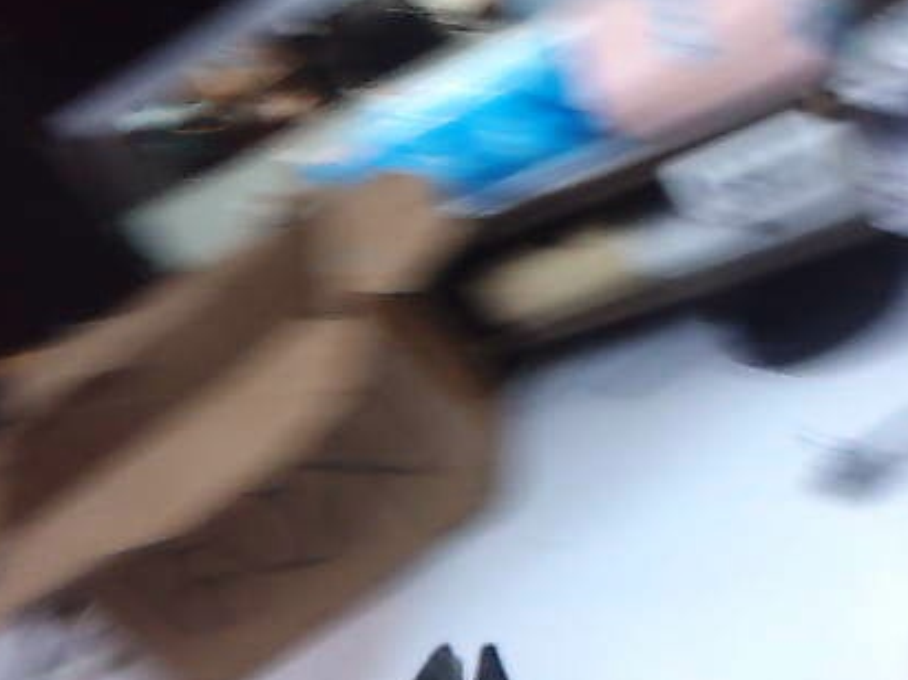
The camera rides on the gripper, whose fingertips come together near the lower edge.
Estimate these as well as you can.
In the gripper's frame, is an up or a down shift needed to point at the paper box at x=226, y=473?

down

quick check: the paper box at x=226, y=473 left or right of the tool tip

left

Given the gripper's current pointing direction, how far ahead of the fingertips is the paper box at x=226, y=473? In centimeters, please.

21.5 centimetres

